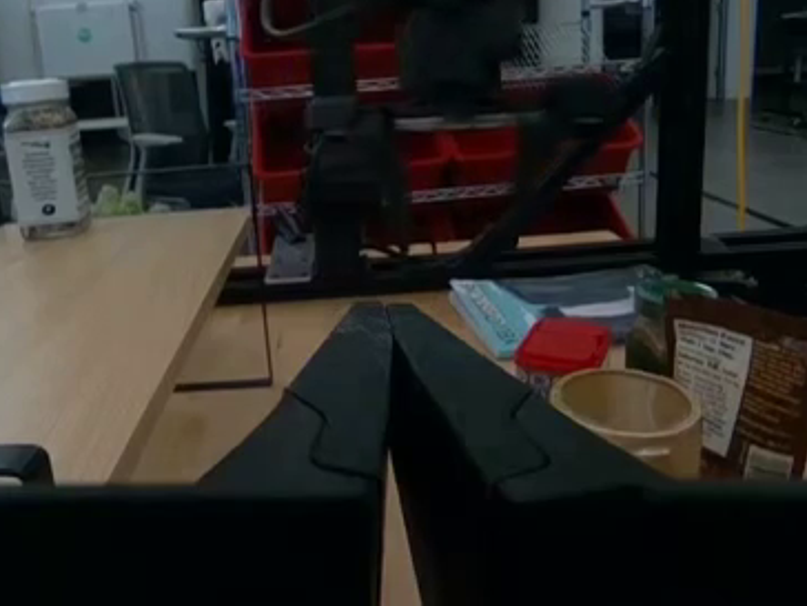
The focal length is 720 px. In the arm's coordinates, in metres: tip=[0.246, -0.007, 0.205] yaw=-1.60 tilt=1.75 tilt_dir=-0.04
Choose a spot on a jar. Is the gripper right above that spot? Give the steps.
Jar: at (41, 125)
Spot straight below the gripper: below the picture
Offset right in the picture ≈ -0.201 m
Offset up in the picture ≈ 0.372 m
Picture right, in the arm's axes = (cos(yaw), sin(yaw)) = (cos(-1.60), sin(-1.60)) = (-0.029, -1.000)
Picture up, in the arm's axes = (-sin(yaw), cos(yaw)) = (1.000, -0.029)
Move = offset right × picture right + offset up × picture up = -0.201 × (-0.029, -1.000) + 0.372 × (1.000, -0.029) = (0.378, 0.190) m
Target = tip + move = (0.246, -0.007) + (0.378, 0.190) = (0.624, 0.183) m
Distance to move = √(0.378² + 0.190²) = 0.423 m
Lined up (within 0.02 m)? 0.423 ≥ 0.02, so no
